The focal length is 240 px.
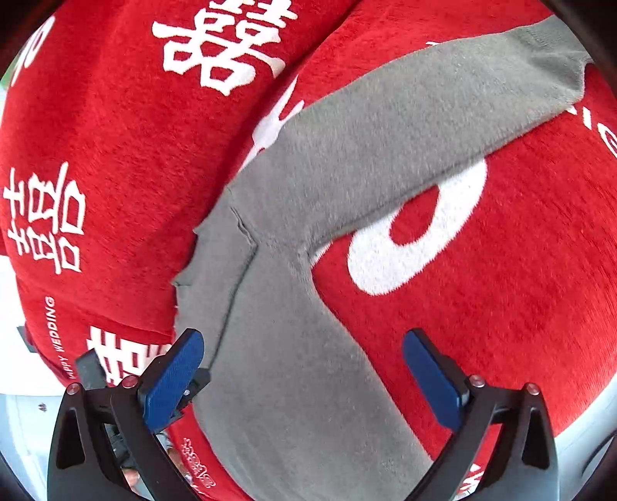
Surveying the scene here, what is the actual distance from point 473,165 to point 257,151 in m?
0.264

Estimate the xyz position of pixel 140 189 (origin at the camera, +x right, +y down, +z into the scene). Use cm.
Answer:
(-24.0, -11.1, 28.2)

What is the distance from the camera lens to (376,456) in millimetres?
127

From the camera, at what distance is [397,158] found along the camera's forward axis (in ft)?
0.458

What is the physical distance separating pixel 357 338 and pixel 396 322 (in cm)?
3.1

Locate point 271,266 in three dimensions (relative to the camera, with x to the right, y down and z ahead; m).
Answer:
(-0.028, 0.003, 0.217)

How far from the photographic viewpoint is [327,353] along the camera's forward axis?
0.164 meters

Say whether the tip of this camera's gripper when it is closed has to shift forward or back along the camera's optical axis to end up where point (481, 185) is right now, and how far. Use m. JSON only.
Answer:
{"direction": "back", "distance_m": 0.025}

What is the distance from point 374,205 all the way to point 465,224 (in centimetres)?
6.2

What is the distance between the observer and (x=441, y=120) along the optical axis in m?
0.117

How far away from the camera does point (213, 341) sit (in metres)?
0.311

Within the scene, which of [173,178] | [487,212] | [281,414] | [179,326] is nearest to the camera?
[487,212]

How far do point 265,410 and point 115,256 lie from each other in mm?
360

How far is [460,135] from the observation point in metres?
0.109

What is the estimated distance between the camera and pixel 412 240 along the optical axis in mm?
135

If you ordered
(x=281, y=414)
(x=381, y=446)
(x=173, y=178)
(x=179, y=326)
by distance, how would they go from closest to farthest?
(x=381, y=446)
(x=281, y=414)
(x=173, y=178)
(x=179, y=326)

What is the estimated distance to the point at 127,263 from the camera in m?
0.344

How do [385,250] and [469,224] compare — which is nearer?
[469,224]

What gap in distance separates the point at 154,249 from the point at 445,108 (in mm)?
436

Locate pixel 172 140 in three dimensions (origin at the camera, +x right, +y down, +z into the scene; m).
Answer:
(-0.175, -0.168, 0.256)

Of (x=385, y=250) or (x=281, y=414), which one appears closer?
(x=385, y=250)

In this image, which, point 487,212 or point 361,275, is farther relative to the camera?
point 361,275

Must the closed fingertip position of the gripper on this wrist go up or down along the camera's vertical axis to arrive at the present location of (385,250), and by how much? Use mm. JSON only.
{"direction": "up", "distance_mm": 45}

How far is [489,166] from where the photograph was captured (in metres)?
0.099

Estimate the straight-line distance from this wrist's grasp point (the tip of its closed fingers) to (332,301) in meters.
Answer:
0.052

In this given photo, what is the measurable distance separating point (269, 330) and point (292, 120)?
0.690ft

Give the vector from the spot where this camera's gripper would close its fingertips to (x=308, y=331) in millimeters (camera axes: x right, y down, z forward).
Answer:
(4, 15, 47)
